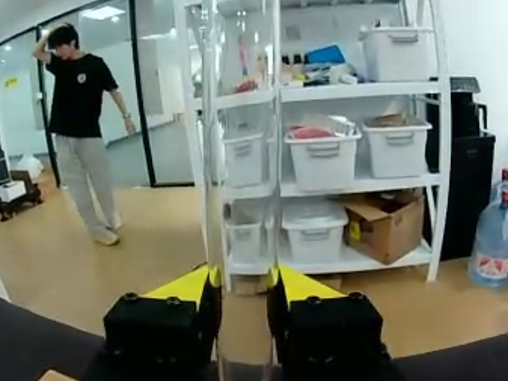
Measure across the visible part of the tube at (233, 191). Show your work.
Actual size ≈ 2.1 cm
Edges: (205, 192), (278, 191)
Size in the image = √((278 - 205)² + (192 - 191)²) = 73 px
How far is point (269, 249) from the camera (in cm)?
9.4
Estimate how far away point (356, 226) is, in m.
1.488
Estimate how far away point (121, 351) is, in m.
0.065
